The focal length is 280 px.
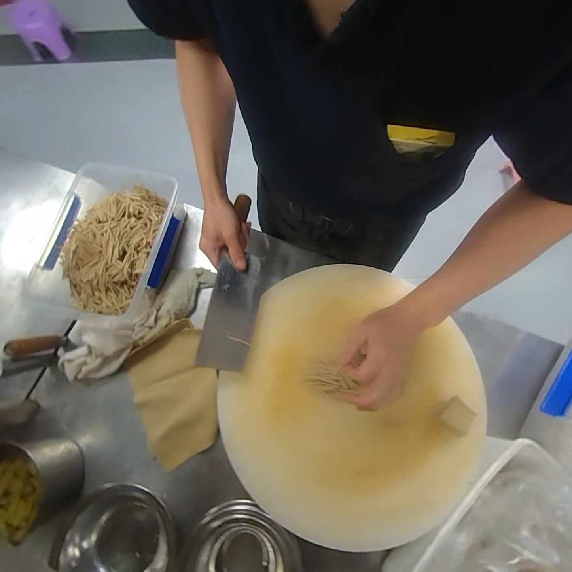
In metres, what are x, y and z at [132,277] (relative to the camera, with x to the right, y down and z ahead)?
(-0.298, -0.017, 0.552)

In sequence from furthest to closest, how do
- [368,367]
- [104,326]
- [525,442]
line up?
[104,326]
[525,442]
[368,367]

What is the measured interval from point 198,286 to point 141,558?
46.9 centimetres

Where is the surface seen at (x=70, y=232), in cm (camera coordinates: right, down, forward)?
(-43.5, -10.8, 57.3)

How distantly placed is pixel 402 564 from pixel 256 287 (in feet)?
1.54

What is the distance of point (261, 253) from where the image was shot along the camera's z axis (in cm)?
64.0

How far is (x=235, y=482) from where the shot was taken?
0.51 meters

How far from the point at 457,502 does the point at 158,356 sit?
551 mm

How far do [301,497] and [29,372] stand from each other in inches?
22.04

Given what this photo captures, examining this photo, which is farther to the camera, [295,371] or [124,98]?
[124,98]

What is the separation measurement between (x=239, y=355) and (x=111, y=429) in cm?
31.5

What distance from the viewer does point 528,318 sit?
1431 millimetres

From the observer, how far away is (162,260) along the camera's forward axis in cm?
55.6

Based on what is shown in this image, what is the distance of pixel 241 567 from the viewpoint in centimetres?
43.8

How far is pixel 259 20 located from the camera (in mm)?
240

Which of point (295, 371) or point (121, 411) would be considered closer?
point (295, 371)

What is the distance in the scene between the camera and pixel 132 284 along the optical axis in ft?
1.82

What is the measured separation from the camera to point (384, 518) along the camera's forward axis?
407 mm

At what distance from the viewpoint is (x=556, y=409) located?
1.470ft

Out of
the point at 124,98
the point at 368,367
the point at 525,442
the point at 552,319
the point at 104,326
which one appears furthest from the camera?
the point at 124,98

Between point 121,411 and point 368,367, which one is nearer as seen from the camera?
point 368,367

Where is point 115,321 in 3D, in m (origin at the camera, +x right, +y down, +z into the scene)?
(-0.316, 0.065, 0.528)

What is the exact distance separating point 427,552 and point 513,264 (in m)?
0.40
